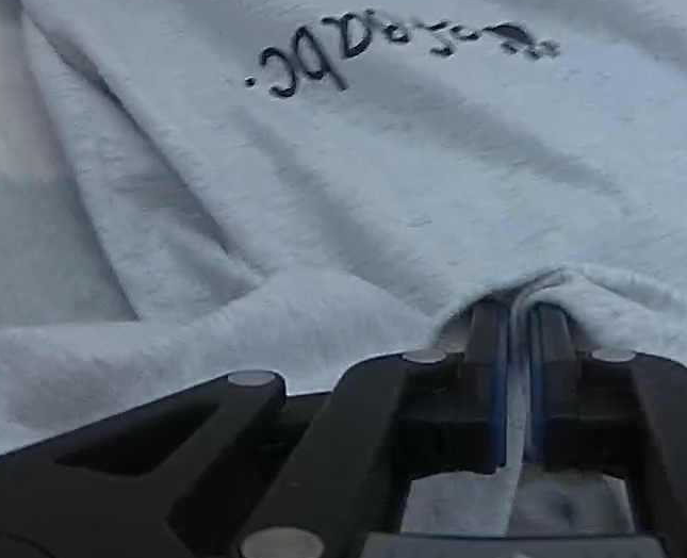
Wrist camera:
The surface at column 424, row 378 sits 4.2 in from the camera.
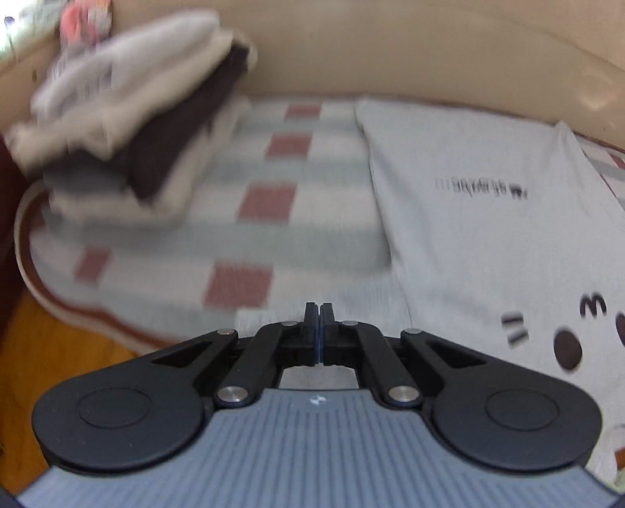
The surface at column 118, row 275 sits 11.9 in from the camera.
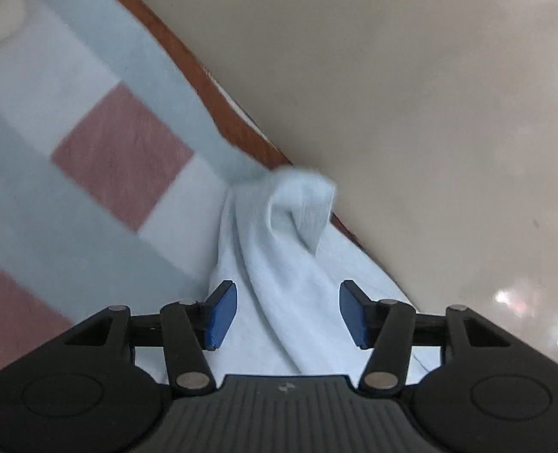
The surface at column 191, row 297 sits 7.4 in from the camera.
